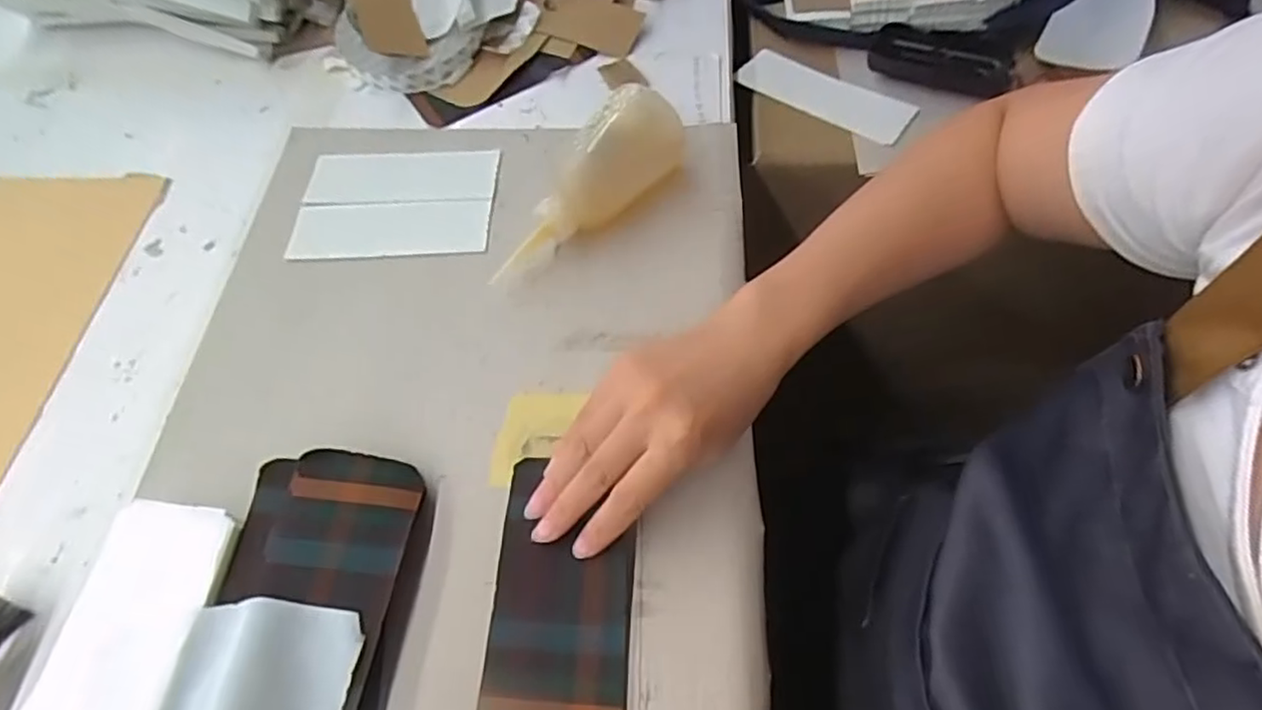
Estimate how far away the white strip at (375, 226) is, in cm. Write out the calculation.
Endpoints: (291, 234), (489, 226)
Physical span ≈ 14.8 cm
Apparent span = sqrt((489 - 291)^2 + (234 - 226)^2) = 198 px
Focal length ≈ 660 px
Depth = focal length * physical span / apparent span = 660 * 14.8 / 198 = 49.3 cm
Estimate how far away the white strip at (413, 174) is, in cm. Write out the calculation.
Endpoints: (309, 181), (497, 176)
Physical span ≈ 14.6 cm
Apparent span = sqrt((497 - 309)^2 + (181 - 176)^2) = 188 px
Depth = focal length * physical span / apparent span = 660 * 14.6 / 188 = 51.3 cm
